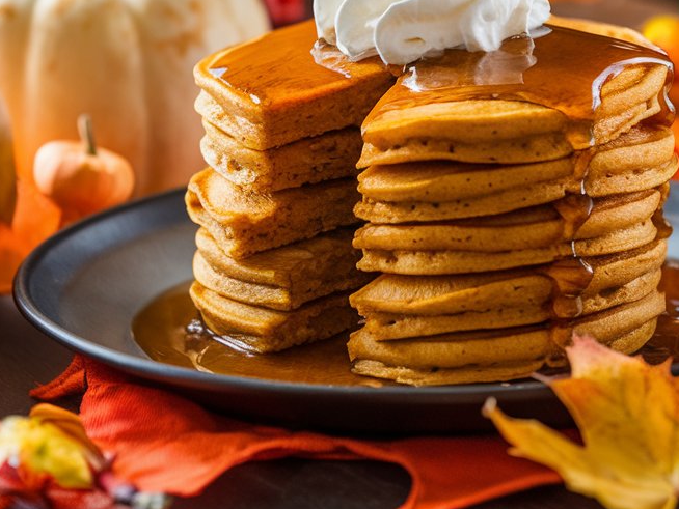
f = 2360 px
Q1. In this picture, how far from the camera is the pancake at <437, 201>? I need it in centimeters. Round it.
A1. 58

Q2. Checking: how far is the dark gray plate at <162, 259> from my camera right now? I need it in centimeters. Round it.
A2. 67

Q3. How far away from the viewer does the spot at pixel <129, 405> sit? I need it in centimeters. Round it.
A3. 59

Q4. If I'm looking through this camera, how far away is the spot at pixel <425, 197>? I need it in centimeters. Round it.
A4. 58

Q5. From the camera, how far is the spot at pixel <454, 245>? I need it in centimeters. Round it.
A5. 58

